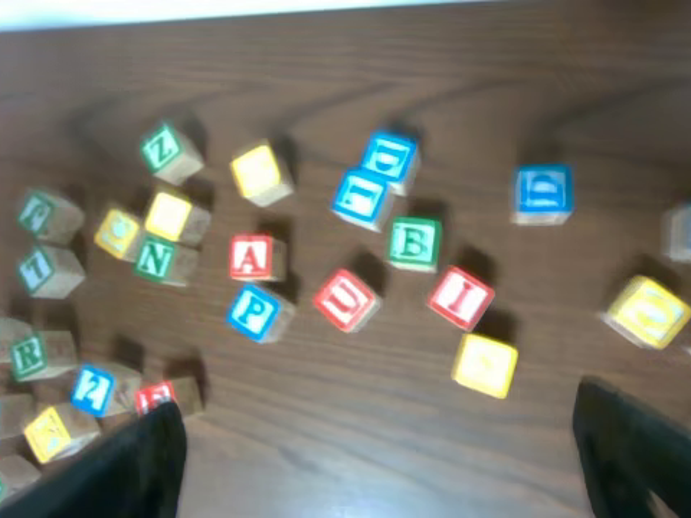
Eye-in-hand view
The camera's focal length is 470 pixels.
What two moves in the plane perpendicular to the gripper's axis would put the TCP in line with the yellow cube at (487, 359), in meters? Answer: It's 0.072 m to the right and 0.100 m down.
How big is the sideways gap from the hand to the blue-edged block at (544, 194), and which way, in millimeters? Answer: 108 mm to the right, more or less.
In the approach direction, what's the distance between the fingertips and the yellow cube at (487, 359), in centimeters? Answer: Around 15.6 cm forward.
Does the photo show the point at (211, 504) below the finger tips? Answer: Yes.
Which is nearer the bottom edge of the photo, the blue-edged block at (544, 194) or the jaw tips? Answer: The jaw tips are closer to the bottom edge than the blue-edged block at (544, 194).
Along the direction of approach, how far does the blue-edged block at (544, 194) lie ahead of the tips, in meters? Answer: I'd say 0.204 m.
